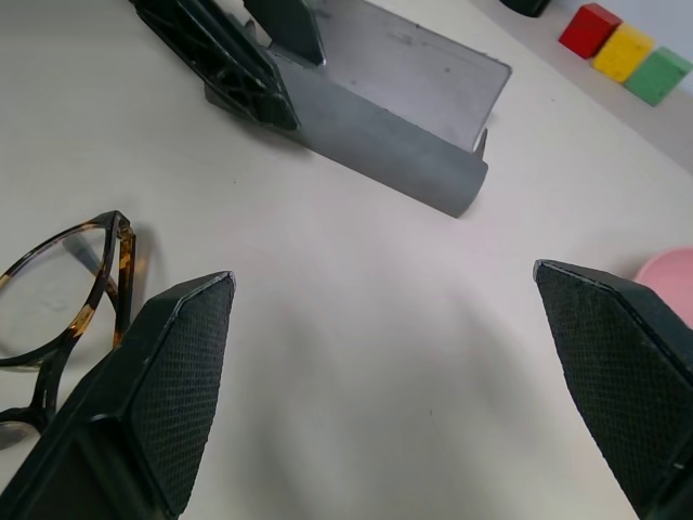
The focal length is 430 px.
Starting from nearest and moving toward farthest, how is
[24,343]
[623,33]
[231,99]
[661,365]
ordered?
[661,365] → [24,343] → [231,99] → [623,33]

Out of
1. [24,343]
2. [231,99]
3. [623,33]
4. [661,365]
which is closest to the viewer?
[661,365]

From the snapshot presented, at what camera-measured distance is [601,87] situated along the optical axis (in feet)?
1.444

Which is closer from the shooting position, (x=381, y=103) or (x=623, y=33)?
(x=381, y=103)

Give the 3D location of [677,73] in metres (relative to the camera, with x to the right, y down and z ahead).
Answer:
(0.332, -0.184, 0.418)

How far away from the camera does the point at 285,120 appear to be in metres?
0.207

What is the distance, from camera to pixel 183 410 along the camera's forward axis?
2.77 inches

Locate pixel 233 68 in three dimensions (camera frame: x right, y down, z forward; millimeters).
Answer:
(-47, -84, 186)

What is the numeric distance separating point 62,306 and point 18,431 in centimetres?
4.3

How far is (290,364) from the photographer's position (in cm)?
15.1

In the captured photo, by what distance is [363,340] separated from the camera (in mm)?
167

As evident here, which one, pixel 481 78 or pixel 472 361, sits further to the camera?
pixel 481 78

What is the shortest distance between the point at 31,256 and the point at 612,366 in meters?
0.177

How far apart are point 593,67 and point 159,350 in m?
0.552

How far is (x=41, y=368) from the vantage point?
123 mm

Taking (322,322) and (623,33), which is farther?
(623,33)

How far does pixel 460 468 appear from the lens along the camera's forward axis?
0.143 m

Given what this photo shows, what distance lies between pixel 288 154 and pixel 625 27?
1.367ft

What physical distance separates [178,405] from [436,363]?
0.120 meters

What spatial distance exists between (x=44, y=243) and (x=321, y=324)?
0.106m

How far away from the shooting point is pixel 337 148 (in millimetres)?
226

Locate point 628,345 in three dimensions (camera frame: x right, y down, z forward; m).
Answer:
(0.046, 0.014, 0.067)

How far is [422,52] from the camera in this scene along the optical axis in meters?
0.255
